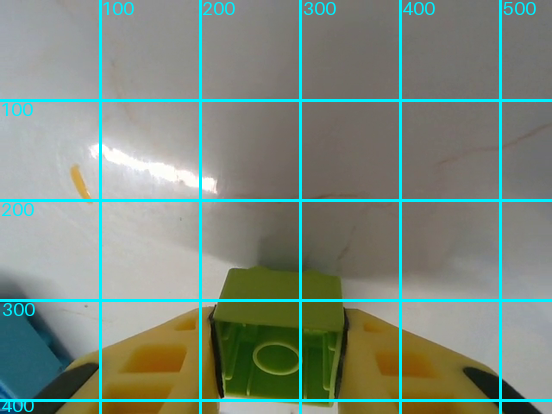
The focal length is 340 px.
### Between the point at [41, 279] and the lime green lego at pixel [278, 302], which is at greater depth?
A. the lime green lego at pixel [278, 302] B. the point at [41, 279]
B

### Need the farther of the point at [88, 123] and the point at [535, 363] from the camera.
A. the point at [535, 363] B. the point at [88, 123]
A

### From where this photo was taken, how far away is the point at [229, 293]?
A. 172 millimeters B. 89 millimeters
B

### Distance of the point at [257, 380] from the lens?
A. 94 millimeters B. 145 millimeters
A

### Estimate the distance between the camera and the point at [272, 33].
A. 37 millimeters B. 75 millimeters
B

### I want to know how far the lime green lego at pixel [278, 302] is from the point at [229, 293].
13 millimeters.

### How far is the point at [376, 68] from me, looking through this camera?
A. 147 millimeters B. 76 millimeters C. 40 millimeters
B

